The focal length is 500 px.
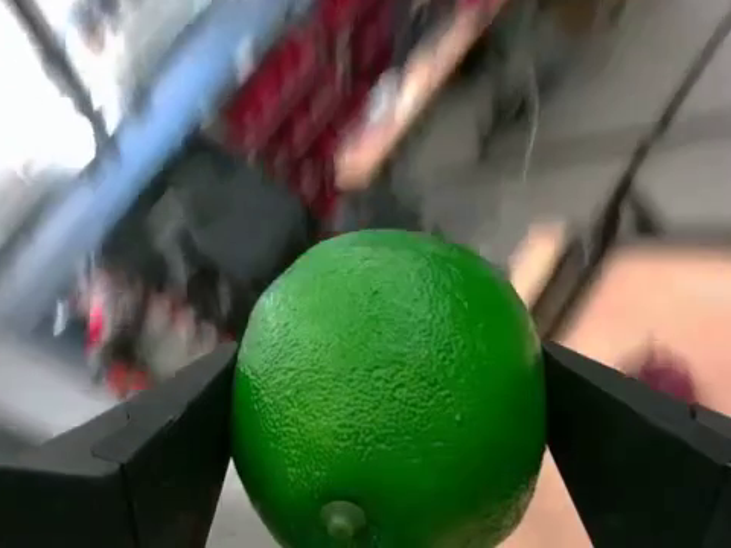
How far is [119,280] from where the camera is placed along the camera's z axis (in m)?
3.07

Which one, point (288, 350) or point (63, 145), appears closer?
point (288, 350)

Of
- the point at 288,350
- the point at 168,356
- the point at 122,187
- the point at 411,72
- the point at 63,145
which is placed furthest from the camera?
the point at 122,187

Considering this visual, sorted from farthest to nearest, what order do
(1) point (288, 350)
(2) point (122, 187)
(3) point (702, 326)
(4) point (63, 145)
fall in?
(2) point (122, 187), (4) point (63, 145), (3) point (702, 326), (1) point (288, 350)

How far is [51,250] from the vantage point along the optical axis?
148.41 inches

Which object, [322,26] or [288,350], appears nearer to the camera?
[288,350]

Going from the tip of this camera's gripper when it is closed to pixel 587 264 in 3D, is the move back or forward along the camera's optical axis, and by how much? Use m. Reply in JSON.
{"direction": "forward", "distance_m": 0.626}

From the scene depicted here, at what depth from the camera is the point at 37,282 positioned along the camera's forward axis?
379.6 centimetres

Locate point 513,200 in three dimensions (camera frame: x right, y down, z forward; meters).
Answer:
(0.804, -0.403, 2.734)

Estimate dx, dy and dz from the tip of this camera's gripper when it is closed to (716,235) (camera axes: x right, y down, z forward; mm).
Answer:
(418, -66, 505)

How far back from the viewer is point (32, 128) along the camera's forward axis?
3408mm

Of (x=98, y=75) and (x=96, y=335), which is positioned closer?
(x=96, y=335)

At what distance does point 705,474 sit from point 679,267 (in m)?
0.67

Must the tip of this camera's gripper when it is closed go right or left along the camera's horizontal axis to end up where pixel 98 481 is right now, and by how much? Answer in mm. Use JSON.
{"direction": "left", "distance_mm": 33}

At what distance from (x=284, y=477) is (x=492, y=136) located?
3.61 metres

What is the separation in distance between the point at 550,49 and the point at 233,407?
11.592ft

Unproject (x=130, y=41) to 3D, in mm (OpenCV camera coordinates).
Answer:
(-1830, -1804, 3688)

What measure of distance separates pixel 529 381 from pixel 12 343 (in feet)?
15.73

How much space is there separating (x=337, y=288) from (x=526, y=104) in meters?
3.52

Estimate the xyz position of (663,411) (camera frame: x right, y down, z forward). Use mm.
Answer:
(43, 20, 73)

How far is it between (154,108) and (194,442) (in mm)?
4319

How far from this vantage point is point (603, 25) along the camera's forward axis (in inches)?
124.54

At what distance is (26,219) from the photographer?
368.2cm

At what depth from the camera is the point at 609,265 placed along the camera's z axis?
2.381ft

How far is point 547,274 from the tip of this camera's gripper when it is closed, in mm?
729

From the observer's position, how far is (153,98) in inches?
149.75

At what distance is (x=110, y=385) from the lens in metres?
2.33
